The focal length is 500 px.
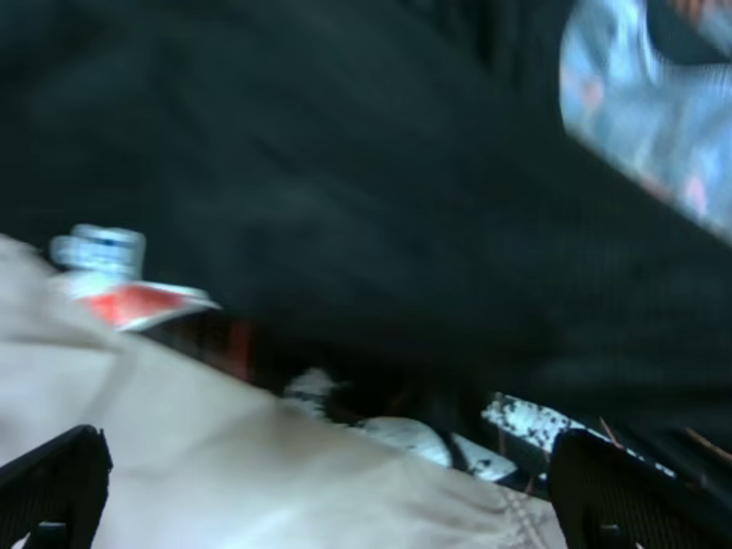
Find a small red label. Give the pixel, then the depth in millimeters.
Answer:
[142,307], 152 millimeters

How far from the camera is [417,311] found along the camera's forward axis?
0.452ft

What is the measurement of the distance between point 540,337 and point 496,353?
1.2 cm

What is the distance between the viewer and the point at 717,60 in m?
0.180

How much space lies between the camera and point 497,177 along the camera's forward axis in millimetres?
144

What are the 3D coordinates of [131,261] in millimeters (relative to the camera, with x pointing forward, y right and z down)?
(150, -74, -4)

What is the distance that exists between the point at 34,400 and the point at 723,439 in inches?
7.97

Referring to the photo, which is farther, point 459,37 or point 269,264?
point 459,37

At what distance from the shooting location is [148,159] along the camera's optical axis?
15.1 centimetres

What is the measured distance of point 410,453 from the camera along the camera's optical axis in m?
0.150

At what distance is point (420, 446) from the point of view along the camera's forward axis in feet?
0.479

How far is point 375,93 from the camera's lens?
148 millimetres

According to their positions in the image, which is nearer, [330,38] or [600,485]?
[600,485]

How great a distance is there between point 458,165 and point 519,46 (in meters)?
0.064

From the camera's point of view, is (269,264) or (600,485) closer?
(600,485)

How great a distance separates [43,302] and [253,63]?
0.353 ft

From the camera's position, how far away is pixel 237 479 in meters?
0.150

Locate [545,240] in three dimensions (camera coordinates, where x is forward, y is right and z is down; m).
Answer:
(0.139, 0.049, -0.009)
